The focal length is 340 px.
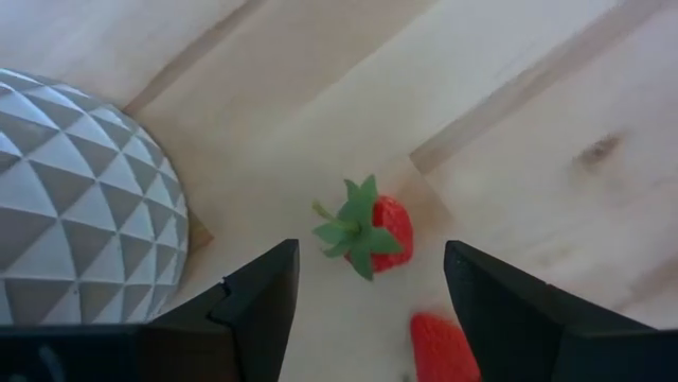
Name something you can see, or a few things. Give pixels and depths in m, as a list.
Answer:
- small red strawberry [371,236]: 0.145 m
- triangle-patterned pale pot [79,202]: 0.109 m

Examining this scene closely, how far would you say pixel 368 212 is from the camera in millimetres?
147

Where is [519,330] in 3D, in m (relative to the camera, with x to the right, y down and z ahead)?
(0.036, 0.027, 0.069)

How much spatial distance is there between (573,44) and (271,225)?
0.17 m

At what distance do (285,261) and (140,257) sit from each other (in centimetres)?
8.0

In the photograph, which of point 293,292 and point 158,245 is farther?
point 158,245

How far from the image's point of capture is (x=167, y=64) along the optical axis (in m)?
0.17

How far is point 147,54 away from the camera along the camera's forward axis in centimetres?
17.1

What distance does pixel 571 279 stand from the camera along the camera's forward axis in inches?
6.98

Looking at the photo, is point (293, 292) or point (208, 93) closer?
point (293, 292)

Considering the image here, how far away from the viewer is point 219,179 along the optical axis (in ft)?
0.58

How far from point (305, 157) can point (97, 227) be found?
0.09m

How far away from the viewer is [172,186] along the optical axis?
161 mm

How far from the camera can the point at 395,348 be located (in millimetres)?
187

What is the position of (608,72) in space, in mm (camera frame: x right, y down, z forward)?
(127, -58, 161)

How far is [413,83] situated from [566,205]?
0.10 m

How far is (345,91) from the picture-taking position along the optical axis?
168mm

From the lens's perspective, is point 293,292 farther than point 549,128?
No
